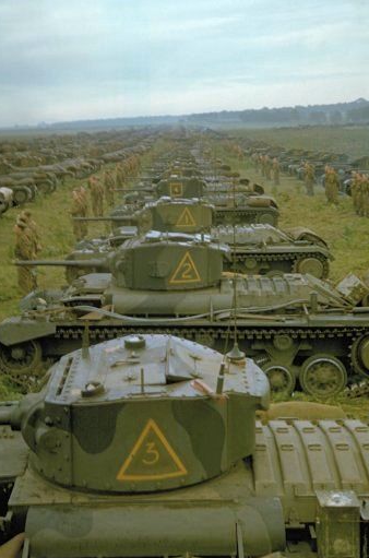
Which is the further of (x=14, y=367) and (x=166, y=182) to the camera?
(x=166, y=182)

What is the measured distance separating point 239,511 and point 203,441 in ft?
1.94

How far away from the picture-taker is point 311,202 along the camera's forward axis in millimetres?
35725

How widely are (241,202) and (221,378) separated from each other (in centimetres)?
1925

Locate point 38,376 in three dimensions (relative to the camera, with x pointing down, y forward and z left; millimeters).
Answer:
(1596, 11757, 2397)

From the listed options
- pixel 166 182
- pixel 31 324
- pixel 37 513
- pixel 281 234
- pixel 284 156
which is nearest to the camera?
pixel 37 513

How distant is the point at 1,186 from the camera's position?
35.8 m

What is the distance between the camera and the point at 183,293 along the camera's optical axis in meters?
11.8

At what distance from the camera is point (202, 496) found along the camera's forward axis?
5.62 meters

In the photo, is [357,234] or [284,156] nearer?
[357,234]

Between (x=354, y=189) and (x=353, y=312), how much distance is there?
20.7 metres

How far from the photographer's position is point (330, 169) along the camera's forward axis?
3433cm

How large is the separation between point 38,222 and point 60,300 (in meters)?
19.9

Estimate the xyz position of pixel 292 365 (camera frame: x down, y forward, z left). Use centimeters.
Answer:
(145, 1195, -181)

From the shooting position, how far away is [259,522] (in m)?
5.36

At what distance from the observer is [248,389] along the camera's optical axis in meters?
5.88

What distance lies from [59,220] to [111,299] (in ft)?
68.5

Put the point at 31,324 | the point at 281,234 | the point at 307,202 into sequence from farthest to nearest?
1. the point at 307,202
2. the point at 281,234
3. the point at 31,324

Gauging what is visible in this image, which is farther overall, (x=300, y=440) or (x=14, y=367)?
(x=14, y=367)

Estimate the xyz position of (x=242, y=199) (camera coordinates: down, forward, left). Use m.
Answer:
(-2.82, 25.04, -2.07)

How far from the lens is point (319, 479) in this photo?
585cm

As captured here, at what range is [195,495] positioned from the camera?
564cm

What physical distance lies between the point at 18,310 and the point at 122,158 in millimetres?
47574
